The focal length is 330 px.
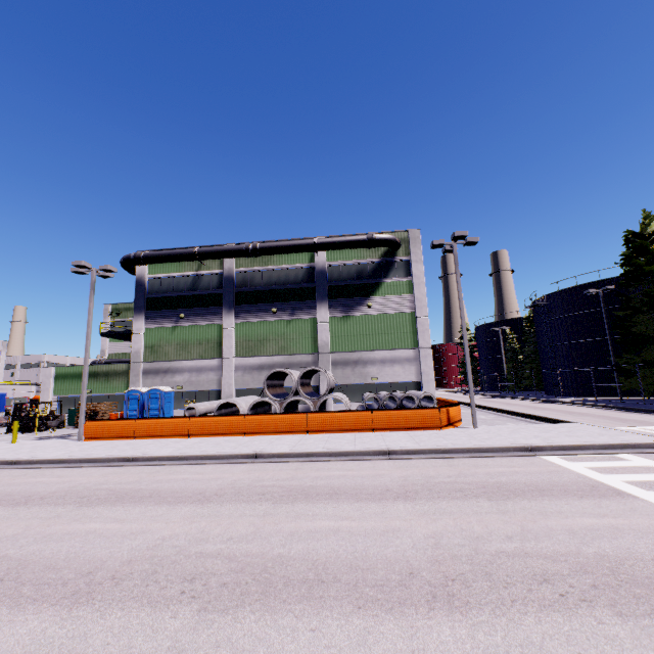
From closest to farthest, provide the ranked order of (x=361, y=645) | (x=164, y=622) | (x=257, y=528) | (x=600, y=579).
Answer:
(x=361, y=645) → (x=164, y=622) → (x=600, y=579) → (x=257, y=528)

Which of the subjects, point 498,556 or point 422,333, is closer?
point 498,556

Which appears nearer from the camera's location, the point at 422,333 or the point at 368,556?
the point at 368,556

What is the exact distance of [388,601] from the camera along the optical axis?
13.7 feet

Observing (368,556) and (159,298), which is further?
(159,298)

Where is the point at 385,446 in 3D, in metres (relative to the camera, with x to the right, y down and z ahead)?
(2.30, 4.66, 12.81)

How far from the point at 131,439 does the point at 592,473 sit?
19.7m

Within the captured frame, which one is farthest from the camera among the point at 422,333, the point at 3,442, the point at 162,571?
the point at 422,333

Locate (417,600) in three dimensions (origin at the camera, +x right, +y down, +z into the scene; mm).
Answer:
(1155, 3491, 4176)

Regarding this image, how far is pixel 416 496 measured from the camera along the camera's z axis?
7918mm

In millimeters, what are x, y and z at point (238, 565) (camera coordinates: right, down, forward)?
(-1398, 3774, 5172)

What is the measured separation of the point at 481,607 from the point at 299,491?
5.43 m

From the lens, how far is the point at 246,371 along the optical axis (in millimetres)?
26922

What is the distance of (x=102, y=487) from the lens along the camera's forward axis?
9.74 metres

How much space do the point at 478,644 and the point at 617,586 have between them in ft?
7.75

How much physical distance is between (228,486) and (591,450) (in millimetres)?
12295

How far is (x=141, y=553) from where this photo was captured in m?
5.70

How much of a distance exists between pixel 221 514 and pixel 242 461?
4945 mm

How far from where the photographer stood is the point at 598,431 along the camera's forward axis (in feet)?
45.6

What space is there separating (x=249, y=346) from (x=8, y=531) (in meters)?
20.6

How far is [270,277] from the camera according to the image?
28.2 metres

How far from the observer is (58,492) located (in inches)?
375

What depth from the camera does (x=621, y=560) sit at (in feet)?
15.9
